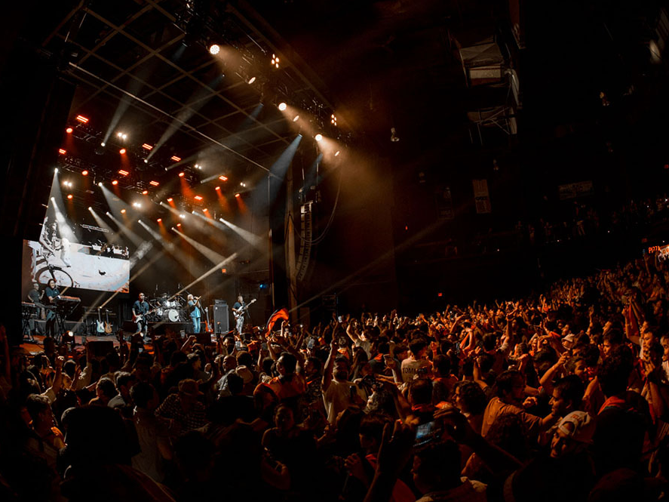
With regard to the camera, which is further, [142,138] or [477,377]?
[142,138]

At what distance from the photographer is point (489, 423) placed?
269 cm

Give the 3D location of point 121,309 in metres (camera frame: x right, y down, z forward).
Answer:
(-9.30, 2.54, 19.44)

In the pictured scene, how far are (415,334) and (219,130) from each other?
460 inches

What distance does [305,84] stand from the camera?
11019mm

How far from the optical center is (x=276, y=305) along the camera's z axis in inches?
604

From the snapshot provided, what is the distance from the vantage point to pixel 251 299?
809 inches

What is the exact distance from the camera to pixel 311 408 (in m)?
4.15

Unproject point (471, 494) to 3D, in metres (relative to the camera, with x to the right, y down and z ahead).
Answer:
(0.50, 0.89, 1.64)

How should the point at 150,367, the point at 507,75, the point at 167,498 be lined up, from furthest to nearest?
the point at 507,75 → the point at 150,367 → the point at 167,498

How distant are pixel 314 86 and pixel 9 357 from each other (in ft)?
30.0

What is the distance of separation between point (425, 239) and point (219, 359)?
18.1 meters

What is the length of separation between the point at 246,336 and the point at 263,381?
5792 mm

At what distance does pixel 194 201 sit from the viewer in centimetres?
2022

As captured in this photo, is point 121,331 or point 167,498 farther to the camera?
point 121,331

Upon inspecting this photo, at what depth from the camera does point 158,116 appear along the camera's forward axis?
545 inches

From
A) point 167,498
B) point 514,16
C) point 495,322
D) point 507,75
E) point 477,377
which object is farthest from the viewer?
point 507,75

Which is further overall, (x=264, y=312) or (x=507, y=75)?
(x=264, y=312)

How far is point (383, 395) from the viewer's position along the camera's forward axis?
10.8ft

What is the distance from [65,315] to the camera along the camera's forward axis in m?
14.1

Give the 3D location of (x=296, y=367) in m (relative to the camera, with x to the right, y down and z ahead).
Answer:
(-0.40, 1.19, 4.58)

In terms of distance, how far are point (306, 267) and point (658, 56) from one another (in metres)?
11.6

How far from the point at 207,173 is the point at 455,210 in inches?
482
